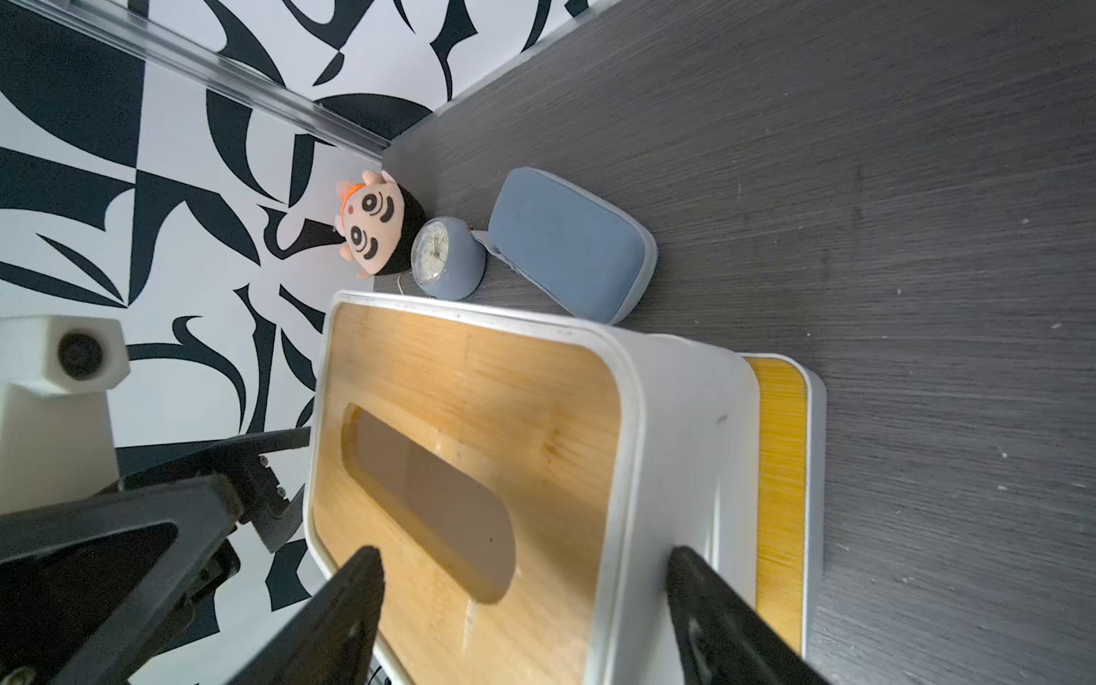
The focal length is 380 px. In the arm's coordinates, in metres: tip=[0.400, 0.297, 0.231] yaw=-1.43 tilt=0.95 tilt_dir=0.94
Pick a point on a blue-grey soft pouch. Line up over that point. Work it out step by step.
Blue-grey soft pouch: pixel (569, 249)
Going straight down, the gripper lands at: (530, 564)
Offset right in the picture: about -0.119 m, after correcting for the viewing angle (in raw pixels, the point is right of the landing spot)
Offset up in the picture: about 0.153 m
Picture right, in the arm's axes = (cos(yaw), sin(yaw)) = (cos(-1.43), sin(-1.43)) = (0.140, -0.990)
Picture up, in the arm's axes = (-sin(yaw), cos(yaw)) = (0.990, 0.140)
Move = offset right * picture right + offset up * picture up = -0.119 * (0.140, -0.990) + 0.153 * (0.990, 0.140) = (0.135, 0.139) m
Goal = tip + move = (0.400, 0.297) + (0.135, 0.139) = (0.535, 0.436) m
Length of the move = sqrt(0.135^2 + 0.139^2) = 0.194 m
Lined up before moving (within 0.02 m)? 0.194 >= 0.02, so no
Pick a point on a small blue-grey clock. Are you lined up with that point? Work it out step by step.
Small blue-grey clock: pixel (441, 257)
Going straight down, the gripper lands at: (530, 564)
Offset right in the picture: about -0.282 m
Offset up in the picture: about 0.183 m
Picture right, in the arm's axes = (cos(yaw), sin(yaw)) = (cos(-1.43), sin(-1.43)) = (0.140, -0.990)
Picture up, in the arm's axes = (-sin(yaw), cos(yaw)) = (0.990, 0.140)
Move = offset right * picture right + offset up * picture up = -0.282 * (0.140, -0.990) + 0.183 * (0.990, 0.140) = (0.142, 0.305) m
Goal = tip + move = (0.400, 0.297) + (0.142, 0.305) = (0.542, 0.602) m
Length of the move = sqrt(0.142^2 + 0.305^2) = 0.336 m
Lined up (within 0.02 m)? 0.336 >= 0.02, so no
